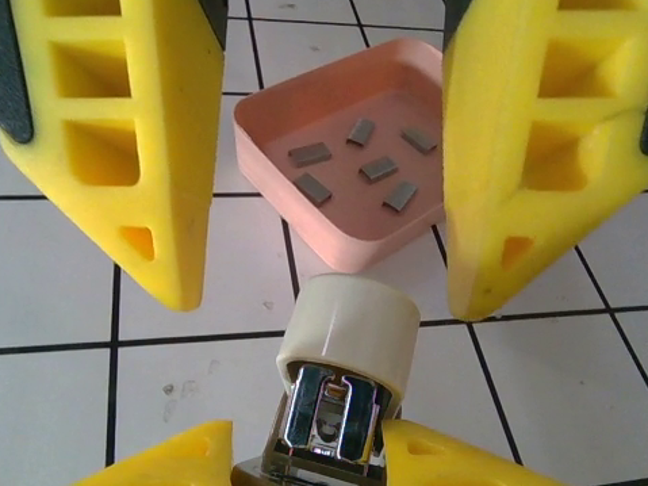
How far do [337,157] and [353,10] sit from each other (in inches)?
7.99

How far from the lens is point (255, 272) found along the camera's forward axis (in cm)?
31.1

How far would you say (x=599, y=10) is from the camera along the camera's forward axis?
0.248ft

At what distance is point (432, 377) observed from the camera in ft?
0.963

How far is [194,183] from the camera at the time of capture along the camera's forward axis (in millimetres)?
93

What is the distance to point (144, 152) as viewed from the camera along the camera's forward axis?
0.254 ft

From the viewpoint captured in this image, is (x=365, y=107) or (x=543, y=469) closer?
(x=543, y=469)

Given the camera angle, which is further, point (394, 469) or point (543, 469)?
point (543, 469)

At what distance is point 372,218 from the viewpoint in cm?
35.0

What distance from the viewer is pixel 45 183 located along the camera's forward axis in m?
0.079

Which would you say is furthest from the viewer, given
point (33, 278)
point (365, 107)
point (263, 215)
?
point (365, 107)

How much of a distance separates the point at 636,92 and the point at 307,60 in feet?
1.295

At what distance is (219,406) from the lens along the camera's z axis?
26.0cm

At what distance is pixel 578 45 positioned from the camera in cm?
7.2

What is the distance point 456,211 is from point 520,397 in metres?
0.236

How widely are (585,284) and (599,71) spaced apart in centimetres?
31.3

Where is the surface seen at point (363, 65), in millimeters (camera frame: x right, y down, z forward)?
(28, -130, 397)

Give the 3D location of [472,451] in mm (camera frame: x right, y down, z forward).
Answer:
(21, 30, 77)

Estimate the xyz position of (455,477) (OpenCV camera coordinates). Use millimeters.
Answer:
(17, 31, 70)

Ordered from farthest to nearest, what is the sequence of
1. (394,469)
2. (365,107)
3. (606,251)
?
(365,107) > (606,251) > (394,469)

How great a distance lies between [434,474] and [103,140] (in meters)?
0.070

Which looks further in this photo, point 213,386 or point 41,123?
point 213,386
